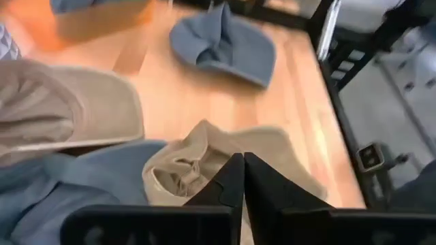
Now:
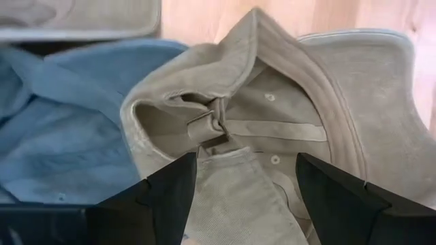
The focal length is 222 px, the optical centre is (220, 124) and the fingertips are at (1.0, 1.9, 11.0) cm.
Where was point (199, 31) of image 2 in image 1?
[170, 134]
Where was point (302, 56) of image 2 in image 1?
[232, 141]
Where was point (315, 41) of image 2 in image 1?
[238, 133]
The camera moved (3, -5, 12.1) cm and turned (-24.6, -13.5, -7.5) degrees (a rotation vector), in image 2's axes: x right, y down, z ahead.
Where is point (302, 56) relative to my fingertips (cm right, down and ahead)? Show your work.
Same point in image 1: (232, 141)
Lens distortion: small, but the point shifts too little to triangulate reliably
Estimated depth ≈ 18.4 cm
Right of the camera ≈ 6.9 cm
Down from the camera ≈ -5.8 cm
From the fingertips = (right, down, depth) − fingertips = (6.9, -5.8, 18.4) − (1.0, 1.9, 11.0) = (5.9, -7.7, 7.4) cm
Would the fingertips close on that exact spot? no
